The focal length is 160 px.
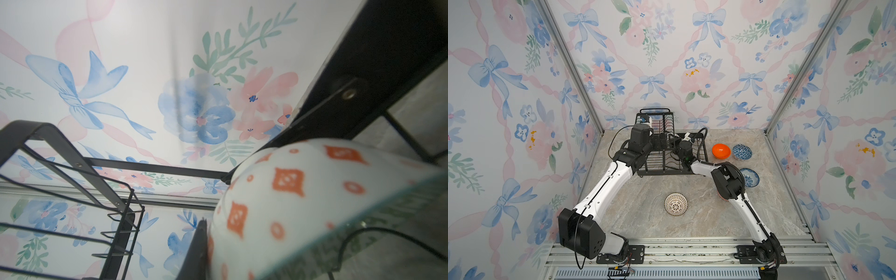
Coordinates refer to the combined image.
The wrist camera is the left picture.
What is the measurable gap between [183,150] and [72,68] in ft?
0.75

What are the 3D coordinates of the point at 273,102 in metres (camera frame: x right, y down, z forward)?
(0.097, -0.056, 0.247)

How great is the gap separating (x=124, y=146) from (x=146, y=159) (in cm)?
6.1

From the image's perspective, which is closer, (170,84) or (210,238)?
(210,238)

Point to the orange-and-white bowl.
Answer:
[303, 194]

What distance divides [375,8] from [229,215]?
0.310 feet

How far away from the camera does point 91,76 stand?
238 mm

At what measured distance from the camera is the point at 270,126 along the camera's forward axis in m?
0.29

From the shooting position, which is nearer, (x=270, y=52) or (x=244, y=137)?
(x=270, y=52)

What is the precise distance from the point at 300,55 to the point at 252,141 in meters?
0.17

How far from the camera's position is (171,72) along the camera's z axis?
22.3cm

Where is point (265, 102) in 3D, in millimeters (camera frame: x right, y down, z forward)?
(86, -56, 249)

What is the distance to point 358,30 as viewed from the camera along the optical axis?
0.216 ft

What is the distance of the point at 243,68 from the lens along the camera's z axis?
211 mm

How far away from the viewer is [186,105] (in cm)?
26.6

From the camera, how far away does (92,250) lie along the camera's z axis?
490mm

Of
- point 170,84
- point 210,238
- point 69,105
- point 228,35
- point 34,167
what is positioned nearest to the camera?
point 210,238

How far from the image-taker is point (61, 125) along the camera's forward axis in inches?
12.92
